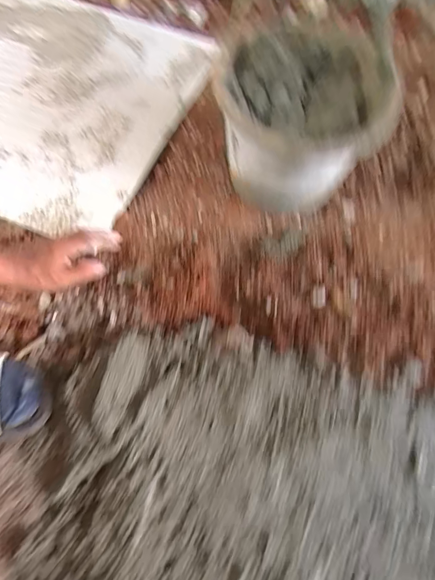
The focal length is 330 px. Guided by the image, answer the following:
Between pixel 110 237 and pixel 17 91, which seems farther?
pixel 17 91

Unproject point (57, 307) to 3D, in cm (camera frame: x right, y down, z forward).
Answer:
(-25.6, 2.8, 52.2)

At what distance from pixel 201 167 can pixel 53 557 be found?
2.046 feet

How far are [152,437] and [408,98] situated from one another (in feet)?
2.691

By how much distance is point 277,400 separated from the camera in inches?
17.68

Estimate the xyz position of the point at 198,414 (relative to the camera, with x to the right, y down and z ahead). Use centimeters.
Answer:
(-2.6, 16.8, 43.9)

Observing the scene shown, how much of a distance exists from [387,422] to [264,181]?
0.400 m

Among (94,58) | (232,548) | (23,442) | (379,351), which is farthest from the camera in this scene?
(94,58)

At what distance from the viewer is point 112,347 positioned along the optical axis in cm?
46.5

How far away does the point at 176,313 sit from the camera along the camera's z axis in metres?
0.518

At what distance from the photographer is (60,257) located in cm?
43.9

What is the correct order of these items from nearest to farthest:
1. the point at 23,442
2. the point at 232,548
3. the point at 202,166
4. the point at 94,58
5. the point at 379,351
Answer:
the point at 232,548 < the point at 23,442 < the point at 379,351 < the point at 202,166 < the point at 94,58

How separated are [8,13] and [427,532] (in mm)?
1270

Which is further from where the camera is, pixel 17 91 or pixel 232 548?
pixel 17 91

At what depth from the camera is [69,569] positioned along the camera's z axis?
1.240 ft

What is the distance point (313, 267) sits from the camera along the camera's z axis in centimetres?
54.9

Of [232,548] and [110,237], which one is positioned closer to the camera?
[232,548]

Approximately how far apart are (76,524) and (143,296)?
0.307 metres

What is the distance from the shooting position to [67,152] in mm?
615

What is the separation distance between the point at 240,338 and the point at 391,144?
0.498 metres

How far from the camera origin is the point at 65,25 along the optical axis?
0.753 metres

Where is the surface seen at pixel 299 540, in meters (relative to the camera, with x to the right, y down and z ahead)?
(0.098, 0.298, 0.389)

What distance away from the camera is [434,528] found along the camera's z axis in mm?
396
